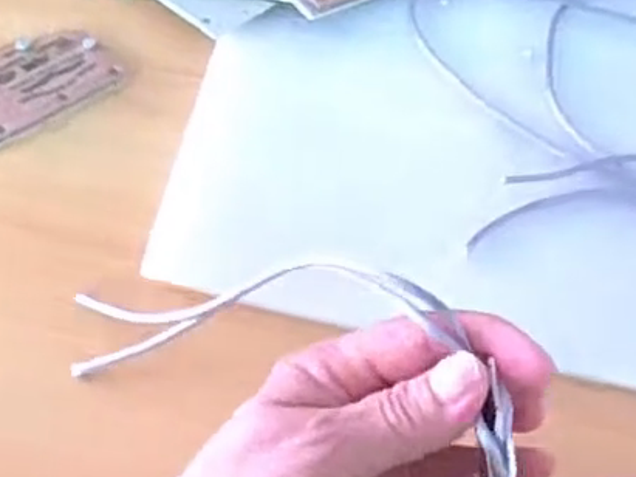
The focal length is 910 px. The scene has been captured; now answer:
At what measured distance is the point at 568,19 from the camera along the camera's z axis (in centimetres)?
51.2

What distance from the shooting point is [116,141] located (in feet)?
1.40

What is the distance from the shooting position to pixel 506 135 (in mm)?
460

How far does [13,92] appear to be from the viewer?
1.457ft

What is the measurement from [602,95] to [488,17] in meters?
0.08

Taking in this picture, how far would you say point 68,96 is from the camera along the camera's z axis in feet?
1.48

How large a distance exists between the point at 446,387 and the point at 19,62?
0.30 m

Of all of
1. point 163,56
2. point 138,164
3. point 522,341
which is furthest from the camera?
point 163,56

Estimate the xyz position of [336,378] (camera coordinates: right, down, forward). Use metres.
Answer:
(0.005, 0.043, 0.282)

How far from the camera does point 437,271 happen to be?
1.357 feet

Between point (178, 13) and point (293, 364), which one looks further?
point (178, 13)

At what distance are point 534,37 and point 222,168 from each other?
0.645 feet

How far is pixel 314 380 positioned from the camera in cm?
28.1

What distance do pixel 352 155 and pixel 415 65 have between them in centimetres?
7.1

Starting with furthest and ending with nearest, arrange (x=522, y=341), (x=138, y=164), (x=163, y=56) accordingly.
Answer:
(x=163, y=56)
(x=138, y=164)
(x=522, y=341)

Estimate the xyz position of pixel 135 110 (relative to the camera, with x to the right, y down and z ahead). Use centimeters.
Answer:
(-9.1, -6.3, 44.3)

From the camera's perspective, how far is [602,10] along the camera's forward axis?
51.9cm

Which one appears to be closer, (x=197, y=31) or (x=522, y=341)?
(x=522, y=341)

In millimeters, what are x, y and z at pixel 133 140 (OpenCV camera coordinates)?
(-88, -47, 428)

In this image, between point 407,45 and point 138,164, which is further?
point 407,45

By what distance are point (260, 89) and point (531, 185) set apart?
138 millimetres

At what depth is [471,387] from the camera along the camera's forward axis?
0.27 m

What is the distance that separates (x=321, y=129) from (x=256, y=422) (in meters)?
0.20
